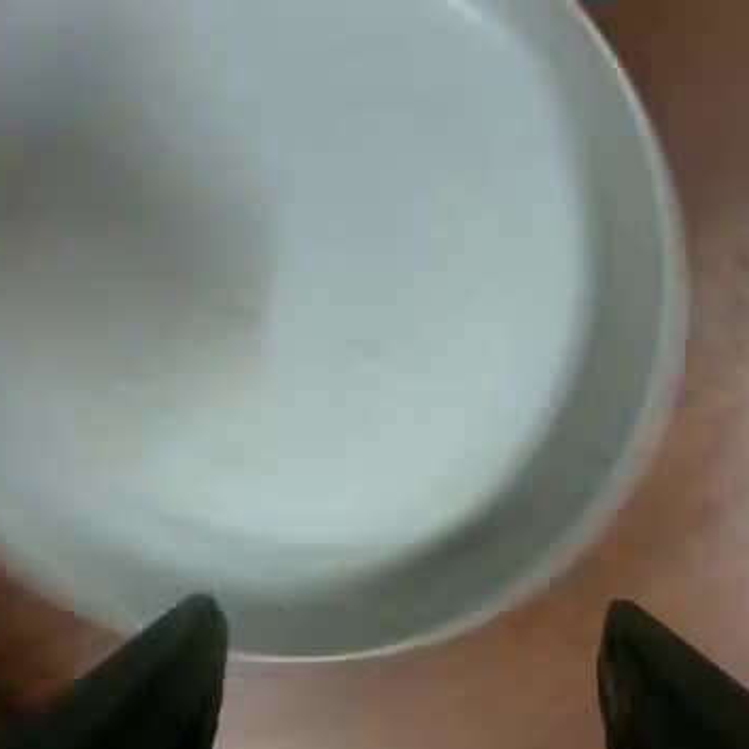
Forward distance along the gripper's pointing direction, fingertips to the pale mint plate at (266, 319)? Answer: Roughly 96mm
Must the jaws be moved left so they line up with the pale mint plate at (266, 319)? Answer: Yes
